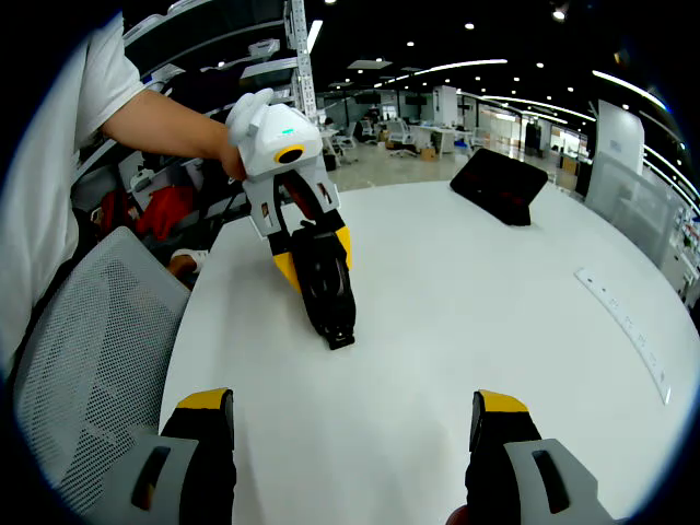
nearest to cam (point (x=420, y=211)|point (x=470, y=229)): Point (x=470, y=229)
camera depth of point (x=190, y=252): 81.1 cm
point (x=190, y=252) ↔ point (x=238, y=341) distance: 84.3 cm
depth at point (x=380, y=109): 437.1 cm
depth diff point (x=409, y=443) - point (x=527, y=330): -5.5 cm
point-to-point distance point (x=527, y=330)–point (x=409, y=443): 16.5 cm
